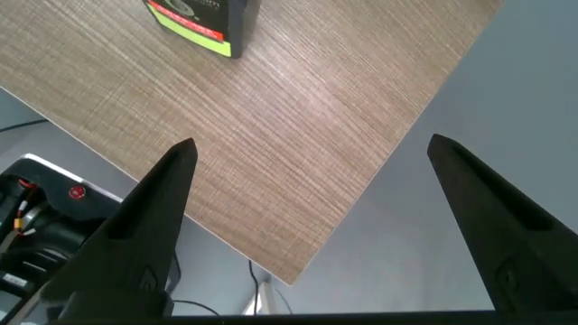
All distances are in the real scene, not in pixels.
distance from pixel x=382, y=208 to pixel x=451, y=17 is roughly 0.798 meters
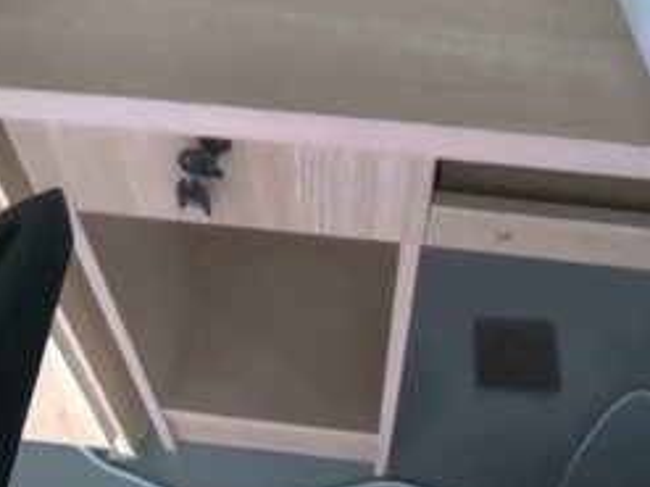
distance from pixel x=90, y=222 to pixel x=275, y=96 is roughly 0.243 meters
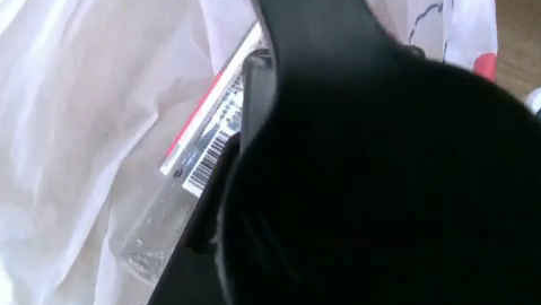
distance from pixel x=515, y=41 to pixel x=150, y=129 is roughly 0.204 meters
